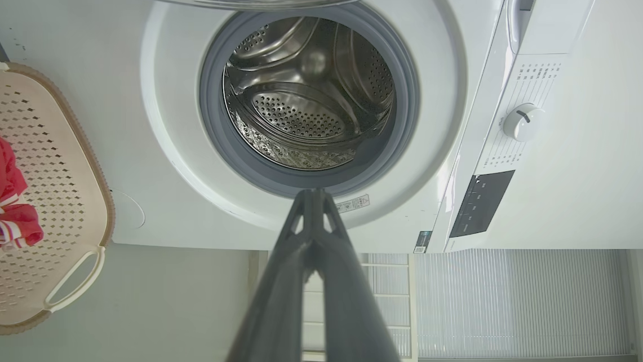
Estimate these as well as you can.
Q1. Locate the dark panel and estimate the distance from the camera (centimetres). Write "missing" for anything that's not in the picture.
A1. (480,202), 53 cm

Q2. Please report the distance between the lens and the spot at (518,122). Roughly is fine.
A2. 41 cm.

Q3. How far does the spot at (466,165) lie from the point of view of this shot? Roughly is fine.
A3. 47 cm.

